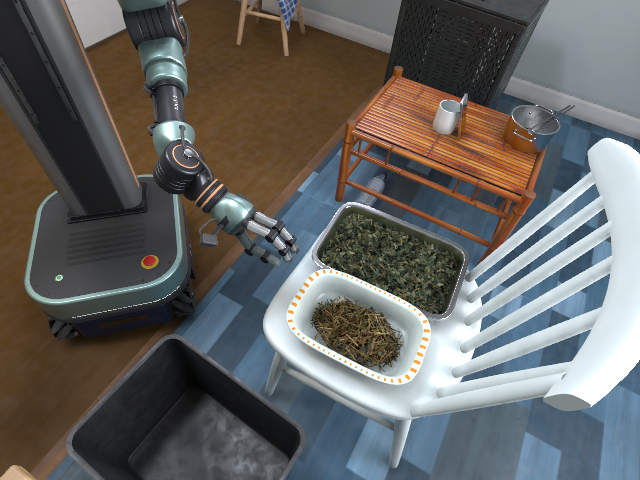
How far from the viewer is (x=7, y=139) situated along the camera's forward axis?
5.780 feet

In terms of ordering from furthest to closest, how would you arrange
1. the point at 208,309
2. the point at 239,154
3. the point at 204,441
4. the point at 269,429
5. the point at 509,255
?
the point at 239,154 > the point at 509,255 > the point at 208,309 > the point at 204,441 > the point at 269,429

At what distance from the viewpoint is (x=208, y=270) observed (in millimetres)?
1430

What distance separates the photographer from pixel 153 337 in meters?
1.264

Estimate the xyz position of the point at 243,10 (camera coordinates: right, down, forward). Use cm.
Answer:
(-43.5, -130.5, 225.8)

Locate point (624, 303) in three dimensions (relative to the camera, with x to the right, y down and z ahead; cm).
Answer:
(34.9, 7.3, 45.5)

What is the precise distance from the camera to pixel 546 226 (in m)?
1.680

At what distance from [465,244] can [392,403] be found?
39.09 inches

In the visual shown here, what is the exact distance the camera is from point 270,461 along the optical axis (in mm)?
1078

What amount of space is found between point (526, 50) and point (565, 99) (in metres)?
0.343

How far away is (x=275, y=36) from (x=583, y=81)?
5.780 ft

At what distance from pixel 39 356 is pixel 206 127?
117.9 centimetres

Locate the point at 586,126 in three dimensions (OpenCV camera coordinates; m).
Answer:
(1.439, -0.613, 2.144)

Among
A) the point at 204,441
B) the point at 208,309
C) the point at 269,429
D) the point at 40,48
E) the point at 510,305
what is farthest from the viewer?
the point at 510,305

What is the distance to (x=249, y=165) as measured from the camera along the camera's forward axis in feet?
5.817

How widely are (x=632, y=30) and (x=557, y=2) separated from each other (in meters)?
0.355

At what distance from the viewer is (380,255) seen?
0.933 meters

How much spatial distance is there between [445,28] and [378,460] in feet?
5.261

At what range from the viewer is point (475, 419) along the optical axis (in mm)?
1186

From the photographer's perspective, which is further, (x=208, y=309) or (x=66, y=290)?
(x=208, y=309)

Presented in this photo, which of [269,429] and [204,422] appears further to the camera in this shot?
[204,422]

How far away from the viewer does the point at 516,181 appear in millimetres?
1286

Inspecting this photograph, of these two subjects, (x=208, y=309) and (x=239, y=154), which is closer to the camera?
(x=208, y=309)
